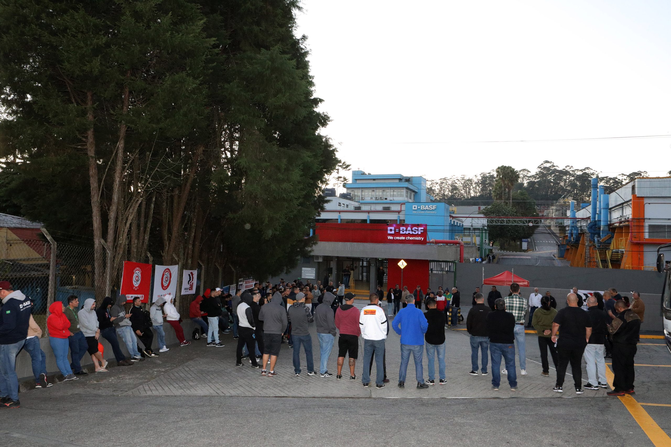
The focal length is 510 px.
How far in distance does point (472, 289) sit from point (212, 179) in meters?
21.0

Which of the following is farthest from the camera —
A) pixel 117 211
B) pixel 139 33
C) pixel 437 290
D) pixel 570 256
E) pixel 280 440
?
pixel 570 256

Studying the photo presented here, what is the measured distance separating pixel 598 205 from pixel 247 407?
4677 cm

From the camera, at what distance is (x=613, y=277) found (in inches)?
1139

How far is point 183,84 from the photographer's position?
10812mm

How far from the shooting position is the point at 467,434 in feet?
19.6

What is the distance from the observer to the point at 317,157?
55.9 feet

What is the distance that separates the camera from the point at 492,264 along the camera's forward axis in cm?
3128

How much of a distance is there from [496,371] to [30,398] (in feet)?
23.8

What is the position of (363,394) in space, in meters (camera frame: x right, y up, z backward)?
(0.46, -2.80, -8.27)

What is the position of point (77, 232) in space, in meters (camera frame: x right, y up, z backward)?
(-7.91, -0.29, -15.57)

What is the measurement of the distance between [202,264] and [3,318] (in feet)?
36.5

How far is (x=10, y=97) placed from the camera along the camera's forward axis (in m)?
10.9

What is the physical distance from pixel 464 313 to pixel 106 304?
62.3 ft

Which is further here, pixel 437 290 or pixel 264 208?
pixel 437 290

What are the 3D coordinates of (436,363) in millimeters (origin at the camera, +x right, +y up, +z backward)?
(2223, -3083, -11125)

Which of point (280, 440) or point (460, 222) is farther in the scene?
point (460, 222)

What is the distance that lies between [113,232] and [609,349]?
12.0 m

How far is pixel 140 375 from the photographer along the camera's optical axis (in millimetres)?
9500

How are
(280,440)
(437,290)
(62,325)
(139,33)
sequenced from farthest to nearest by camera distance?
(437,290) > (139,33) > (62,325) > (280,440)

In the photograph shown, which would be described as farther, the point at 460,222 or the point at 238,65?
the point at 460,222

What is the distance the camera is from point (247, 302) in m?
10.9

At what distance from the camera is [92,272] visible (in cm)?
1322
